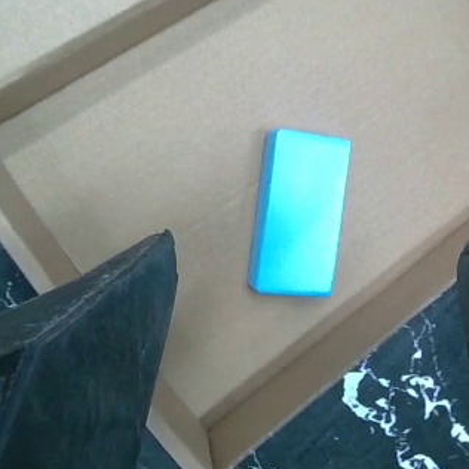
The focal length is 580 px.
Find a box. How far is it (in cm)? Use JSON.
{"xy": [388, 21], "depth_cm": 23.1}
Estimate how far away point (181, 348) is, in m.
0.21
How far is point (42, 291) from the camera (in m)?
0.16
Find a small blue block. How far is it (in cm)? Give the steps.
Location: (296, 242)
Edges: (289, 295), (310, 134)
Apparent span = sqrt((310 - 289)^2 + (295 - 134)^2) = 162 px
True span ≈ 5.7 cm
Distance from the camera = focal length * true span / apparent span = 580 * 5.7 / 162 = 20.4 cm
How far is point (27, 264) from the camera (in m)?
0.16
